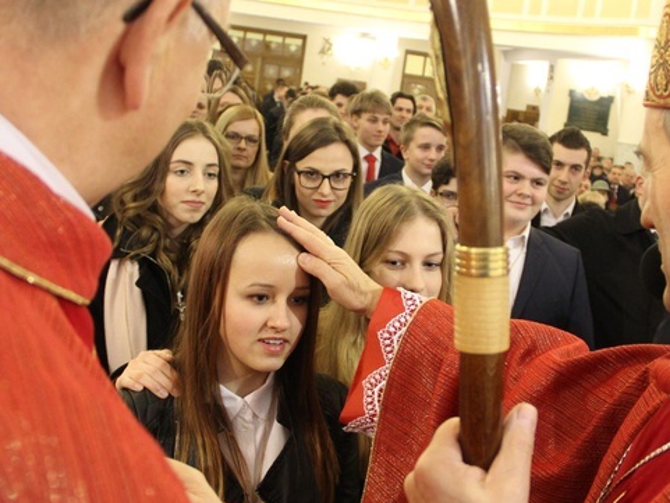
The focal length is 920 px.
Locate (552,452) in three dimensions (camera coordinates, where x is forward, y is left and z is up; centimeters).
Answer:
(174, -41, -38)

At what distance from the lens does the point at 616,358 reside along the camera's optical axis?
1.72 meters

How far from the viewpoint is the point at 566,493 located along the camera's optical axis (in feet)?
5.62

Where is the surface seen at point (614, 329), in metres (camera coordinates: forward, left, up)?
(4.13, -1.27, -0.35)

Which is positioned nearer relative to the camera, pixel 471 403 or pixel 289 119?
pixel 471 403

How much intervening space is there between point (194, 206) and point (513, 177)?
4.34 ft

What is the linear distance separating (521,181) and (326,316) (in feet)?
4.15

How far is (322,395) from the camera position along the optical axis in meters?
2.55

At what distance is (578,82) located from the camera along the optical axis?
16.6m

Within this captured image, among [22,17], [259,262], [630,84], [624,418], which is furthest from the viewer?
[630,84]

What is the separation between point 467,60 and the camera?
104cm

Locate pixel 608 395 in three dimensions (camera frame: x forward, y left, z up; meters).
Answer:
(1.70, -0.51, -0.27)

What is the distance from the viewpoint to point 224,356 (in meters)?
2.42

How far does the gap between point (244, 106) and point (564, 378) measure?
373cm

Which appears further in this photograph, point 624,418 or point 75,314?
point 624,418

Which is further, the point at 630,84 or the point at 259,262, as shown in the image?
the point at 630,84

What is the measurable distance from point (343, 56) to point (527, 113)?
408cm

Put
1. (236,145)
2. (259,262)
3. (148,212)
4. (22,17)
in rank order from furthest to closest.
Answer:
(236,145) → (148,212) → (259,262) → (22,17)

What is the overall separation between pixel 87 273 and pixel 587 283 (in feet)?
12.0

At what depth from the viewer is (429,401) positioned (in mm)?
1880

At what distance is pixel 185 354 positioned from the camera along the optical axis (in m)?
2.35

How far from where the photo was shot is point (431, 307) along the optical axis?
2.00m

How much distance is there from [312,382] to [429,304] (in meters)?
0.54
